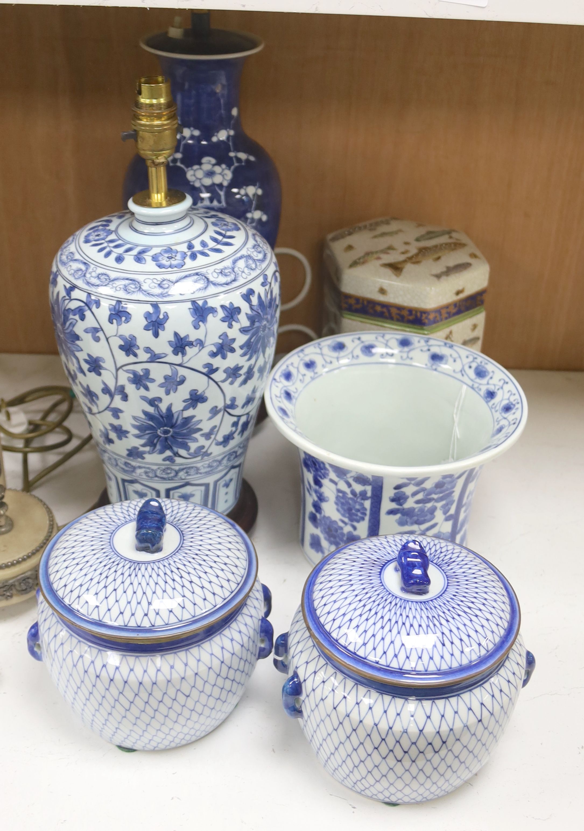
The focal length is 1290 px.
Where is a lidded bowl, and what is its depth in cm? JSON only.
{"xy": [403, 664], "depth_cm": 87.0}
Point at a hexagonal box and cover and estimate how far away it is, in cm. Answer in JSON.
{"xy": [404, 280], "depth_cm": 119.5}
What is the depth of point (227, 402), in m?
1.05
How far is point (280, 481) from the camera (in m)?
1.25
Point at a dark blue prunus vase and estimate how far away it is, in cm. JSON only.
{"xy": [213, 128], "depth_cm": 112.9}
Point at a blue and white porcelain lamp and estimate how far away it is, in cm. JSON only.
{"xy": [166, 332], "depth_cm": 99.1}
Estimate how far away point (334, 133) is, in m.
1.30
